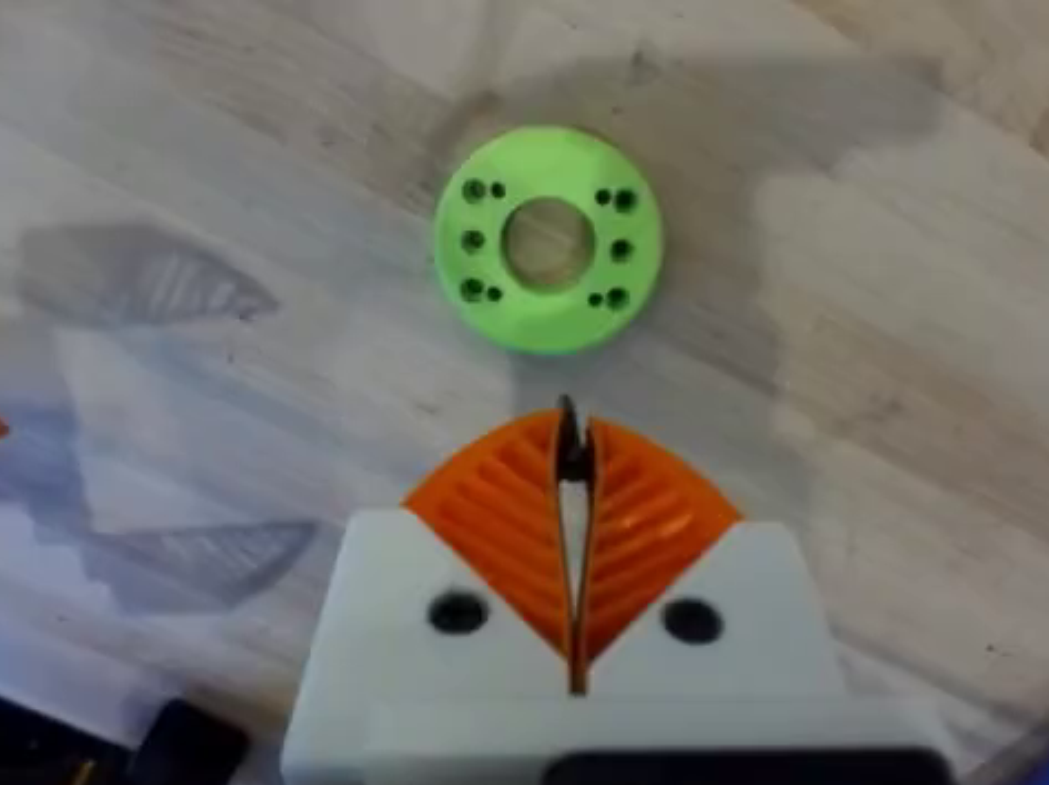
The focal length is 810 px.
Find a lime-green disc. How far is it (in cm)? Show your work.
Location: (544, 162)
Edges: (435, 239), (662, 239)
Size in the image = 662 - 435 = 227 px
Physical size ~ 8.9 cm
Distance from the camera = focal length * physical size / size in the image = 810 * 8.9 / 227 = 31.8 cm
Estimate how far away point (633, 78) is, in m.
0.32
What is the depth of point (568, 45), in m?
0.31
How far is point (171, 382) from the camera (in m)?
0.35
